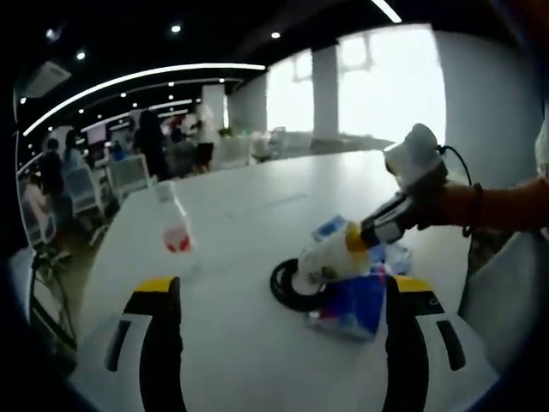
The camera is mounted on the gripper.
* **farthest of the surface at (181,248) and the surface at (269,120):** the surface at (269,120)
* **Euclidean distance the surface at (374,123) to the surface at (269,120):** 2.79 m
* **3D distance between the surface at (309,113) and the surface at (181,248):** 3.44 m
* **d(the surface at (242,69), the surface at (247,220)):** 5.35 m
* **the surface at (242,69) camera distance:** 4.10 m
